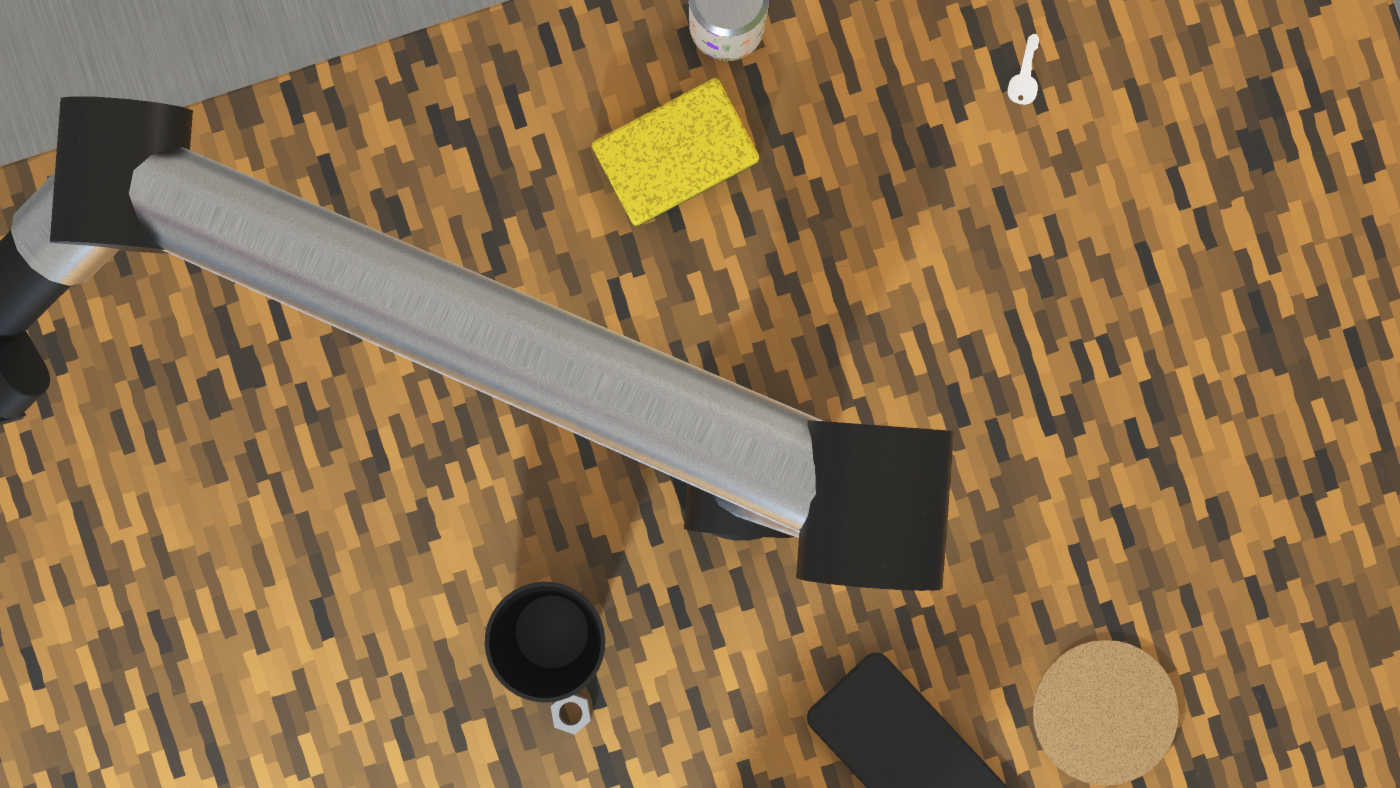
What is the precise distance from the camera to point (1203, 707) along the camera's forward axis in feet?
6.166

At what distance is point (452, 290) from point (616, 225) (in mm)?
499

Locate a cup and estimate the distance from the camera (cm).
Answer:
[545, 642], 187.6 cm

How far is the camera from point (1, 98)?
274.0cm

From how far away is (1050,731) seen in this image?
187.5 cm

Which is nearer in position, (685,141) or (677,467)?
(677,467)

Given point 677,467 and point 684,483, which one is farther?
point 684,483

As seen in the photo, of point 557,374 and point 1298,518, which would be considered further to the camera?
point 1298,518

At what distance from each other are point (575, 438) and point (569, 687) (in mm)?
182

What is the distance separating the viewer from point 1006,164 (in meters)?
1.881

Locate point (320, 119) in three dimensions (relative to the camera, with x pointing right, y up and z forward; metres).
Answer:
(-0.267, 0.193, 1.882)

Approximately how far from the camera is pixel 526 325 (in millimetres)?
1376

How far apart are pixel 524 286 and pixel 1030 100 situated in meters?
0.378

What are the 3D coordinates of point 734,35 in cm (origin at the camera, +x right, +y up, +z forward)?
(2.3, 23.4, 175.1)

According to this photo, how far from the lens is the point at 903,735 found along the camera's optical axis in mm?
1871

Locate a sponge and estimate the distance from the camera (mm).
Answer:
(675, 152), 1856 mm

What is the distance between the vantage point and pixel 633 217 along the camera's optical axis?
1855mm

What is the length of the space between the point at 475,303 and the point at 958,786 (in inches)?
25.71

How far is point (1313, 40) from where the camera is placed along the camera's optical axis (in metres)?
1.882
